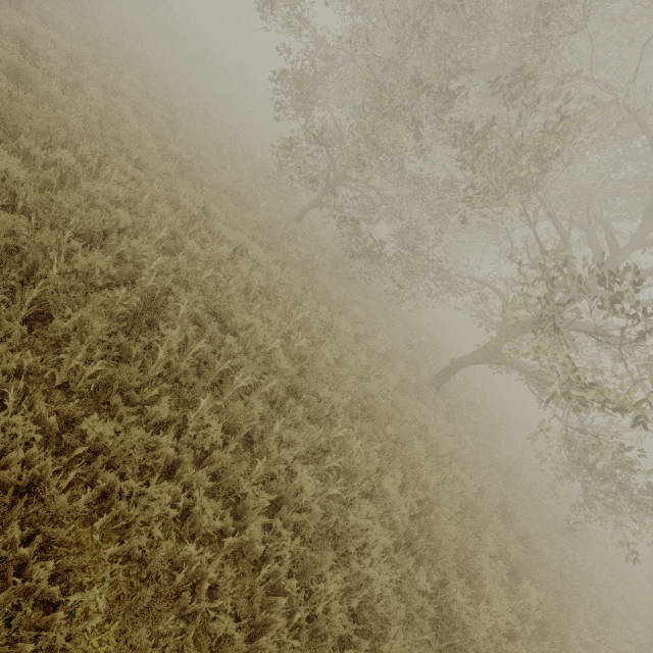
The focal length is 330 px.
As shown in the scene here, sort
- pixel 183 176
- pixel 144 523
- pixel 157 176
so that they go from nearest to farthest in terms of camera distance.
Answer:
pixel 144 523, pixel 157 176, pixel 183 176

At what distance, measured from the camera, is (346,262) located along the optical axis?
14641mm

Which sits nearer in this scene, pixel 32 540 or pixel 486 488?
pixel 32 540

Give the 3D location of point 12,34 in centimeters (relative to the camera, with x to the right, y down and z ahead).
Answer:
(-776, -723, 808)

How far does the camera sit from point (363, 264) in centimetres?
1263

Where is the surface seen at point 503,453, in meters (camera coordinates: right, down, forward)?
(6.39, 4.59, 11.79)

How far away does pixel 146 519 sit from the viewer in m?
3.22

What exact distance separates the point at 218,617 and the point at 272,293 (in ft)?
20.5

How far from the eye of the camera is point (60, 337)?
388cm

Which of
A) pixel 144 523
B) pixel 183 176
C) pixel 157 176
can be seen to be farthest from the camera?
pixel 183 176

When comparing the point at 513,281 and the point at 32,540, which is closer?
the point at 32,540

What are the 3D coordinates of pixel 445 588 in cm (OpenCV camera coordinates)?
(200, 441, 550)

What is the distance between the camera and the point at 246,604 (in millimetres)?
3398

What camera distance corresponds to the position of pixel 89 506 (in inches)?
124

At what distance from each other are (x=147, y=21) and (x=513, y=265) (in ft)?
113

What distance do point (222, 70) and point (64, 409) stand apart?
32.7m

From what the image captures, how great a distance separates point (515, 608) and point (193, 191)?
443 inches

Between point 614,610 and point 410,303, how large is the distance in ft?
42.1

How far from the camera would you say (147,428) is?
4004 mm

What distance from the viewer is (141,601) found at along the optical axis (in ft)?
8.96

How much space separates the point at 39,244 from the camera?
163 inches

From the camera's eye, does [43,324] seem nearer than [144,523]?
No

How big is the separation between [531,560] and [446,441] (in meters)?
3.08
